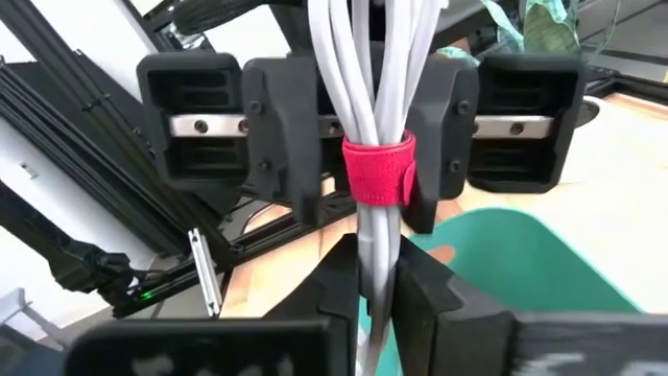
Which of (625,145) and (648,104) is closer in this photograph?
(625,145)

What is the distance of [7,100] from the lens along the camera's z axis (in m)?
2.153

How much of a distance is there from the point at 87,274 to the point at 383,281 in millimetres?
734

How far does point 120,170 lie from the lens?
2.471m

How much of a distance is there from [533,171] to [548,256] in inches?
6.31

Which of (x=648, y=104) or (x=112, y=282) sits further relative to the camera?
(x=112, y=282)

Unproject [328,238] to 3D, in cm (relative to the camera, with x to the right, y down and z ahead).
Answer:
(-2.0, 8.5, 57.6)

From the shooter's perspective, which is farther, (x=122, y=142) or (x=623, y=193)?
(x=122, y=142)

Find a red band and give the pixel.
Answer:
(378, 166)

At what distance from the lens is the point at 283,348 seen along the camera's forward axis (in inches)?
1.36

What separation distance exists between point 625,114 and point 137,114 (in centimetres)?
311.4

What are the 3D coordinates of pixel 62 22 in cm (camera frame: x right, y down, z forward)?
(-223.8, -133.5, 268.6)

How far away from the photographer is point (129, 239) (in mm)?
2846

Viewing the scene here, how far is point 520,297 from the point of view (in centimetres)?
30.6

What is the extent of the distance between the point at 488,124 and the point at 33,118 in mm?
2968

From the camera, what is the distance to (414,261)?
3.23 inches

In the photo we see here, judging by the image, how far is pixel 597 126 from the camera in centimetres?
41.5

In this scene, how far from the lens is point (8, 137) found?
7.568ft
